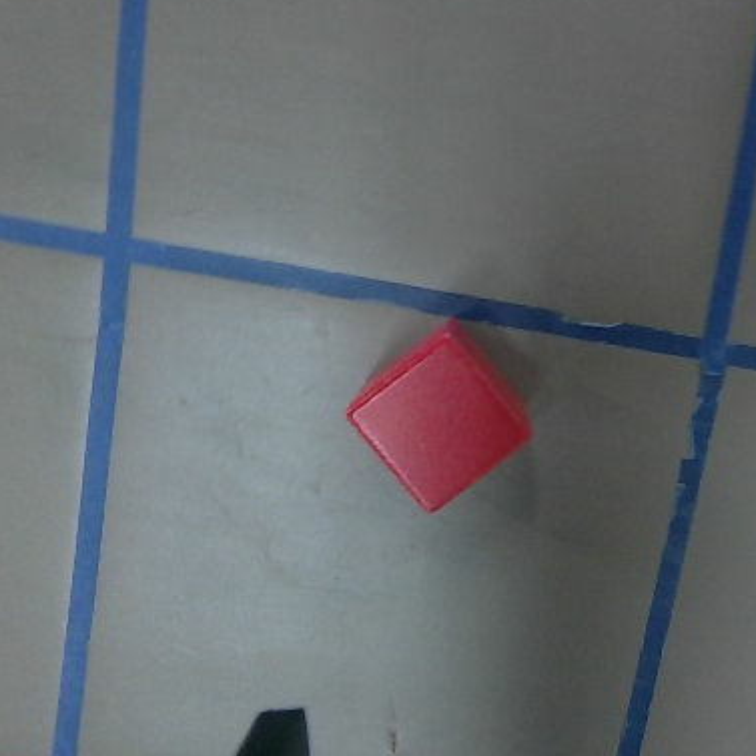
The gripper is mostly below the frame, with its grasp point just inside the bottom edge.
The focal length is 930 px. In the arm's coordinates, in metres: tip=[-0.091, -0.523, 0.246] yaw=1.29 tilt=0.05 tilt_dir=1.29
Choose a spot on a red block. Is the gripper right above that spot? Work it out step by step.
Red block: pixel (442, 418)
Where the gripper would land: (521, 467)
Offset right in the picture ≈ -0.031 m
Offset up in the picture ≈ 0.028 m
Picture right, in the arm's axes = (cos(yaw), sin(yaw)) = (cos(1.29), sin(1.29)) = (0.277, 0.961)
Picture up, in the arm's axes = (-sin(yaw), cos(yaw)) = (-0.961, 0.277)
Move = offset right · picture right + offset up · picture up = -0.031 · (0.277, 0.961) + 0.028 · (-0.961, 0.277) = (-0.035, -0.022) m
Target = tip + move = (-0.091, -0.523) + (-0.035, -0.022) = (-0.126, -0.545) m
Length of the move = √((-0.035)² + (-0.022)²) = 0.041 m
Lined up (within 0.02 m)? 0.041 ≥ 0.02, so no
